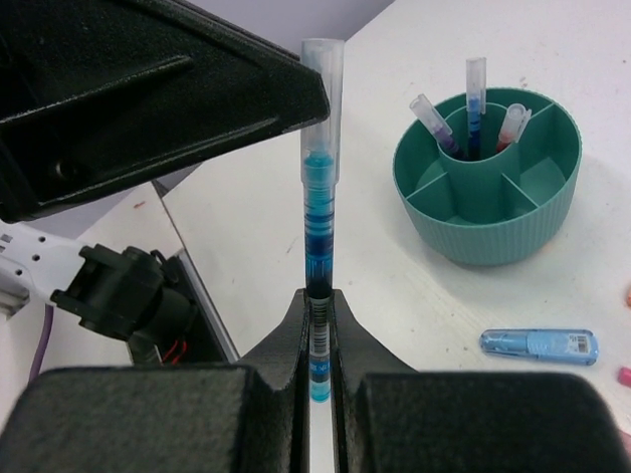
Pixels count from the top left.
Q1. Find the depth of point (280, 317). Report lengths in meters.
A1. Looking through the camera, point (280, 317) is about 0.442 m away.

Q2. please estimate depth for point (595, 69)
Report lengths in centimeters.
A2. From the lens, point (595, 69) is about 43.0 cm away.

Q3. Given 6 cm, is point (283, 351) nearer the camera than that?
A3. No.

